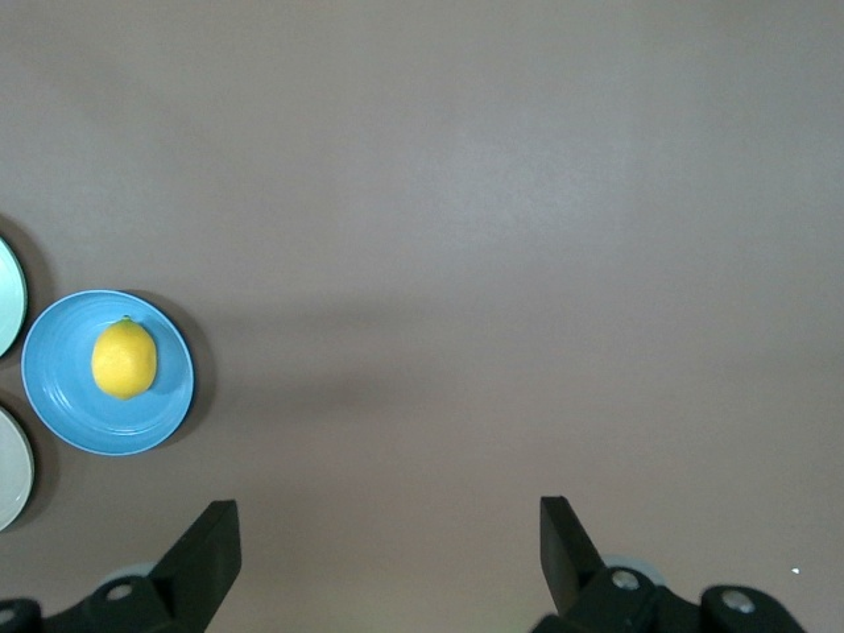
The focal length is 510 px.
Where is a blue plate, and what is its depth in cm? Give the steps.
Pixel: (92, 421)
Edges: (23, 373), (193, 373)
Apparent size = 193 - 23 = 170 px
Real size: about 19.7 cm
Distance from the camera = focal length * real size / apparent size = 510 * 19.7 / 170 = 59.1 cm
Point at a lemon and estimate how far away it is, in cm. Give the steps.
Pixel: (124, 359)
Edges: (99, 335), (149, 385)
Apparent size = sqrt((149 - 99)^2 + (385 - 335)^2) = 71 px
Real size: about 7.6 cm
Distance from the camera = focal length * real size / apparent size = 510 * 7.6 / 71 = 54.6 cm
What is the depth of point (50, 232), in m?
0.590
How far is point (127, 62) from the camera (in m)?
0.561
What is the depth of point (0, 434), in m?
0.607
